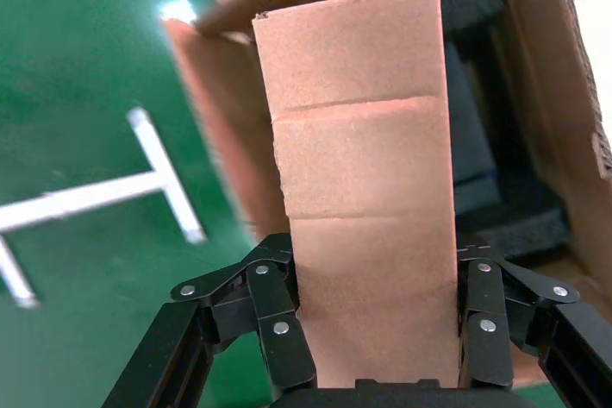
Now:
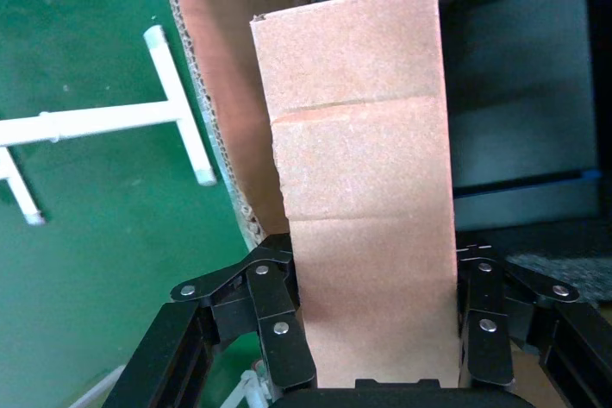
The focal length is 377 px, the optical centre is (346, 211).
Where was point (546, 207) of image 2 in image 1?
[463, 203]
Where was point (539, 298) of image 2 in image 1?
on the gripper
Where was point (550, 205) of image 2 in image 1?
[465, 201]
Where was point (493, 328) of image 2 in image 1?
on the gripper
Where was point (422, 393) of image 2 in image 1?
on the gripper
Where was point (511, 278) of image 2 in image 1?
on the gripper
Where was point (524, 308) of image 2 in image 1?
on the gripper
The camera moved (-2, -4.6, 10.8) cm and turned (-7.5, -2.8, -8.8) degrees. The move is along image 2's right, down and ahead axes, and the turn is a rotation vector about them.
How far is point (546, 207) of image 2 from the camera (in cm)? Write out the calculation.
In image 1: (463, 203)
Lens distortion: small
With the camera's turn undone = (463, 203) rotated by (7.5, 2.8, 8.8) degrees = (488, 173)
Shift in x = 488 − 546 = -58 px
Pixels from centre = 488 − 346 = 142 px
Depth = (focal length × move right − pixels from centre × move ahead) / shift = (377 × (-2) − 142 × 10.8) / (-58) = (-754 − 1533.6) / (-58) = -2287.6 / (-58) = 39.4 cm
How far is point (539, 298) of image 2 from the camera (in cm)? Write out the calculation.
In image 1: it moves with the camera, so can't triangulate
Depth by eye ≈ 11.1 cm
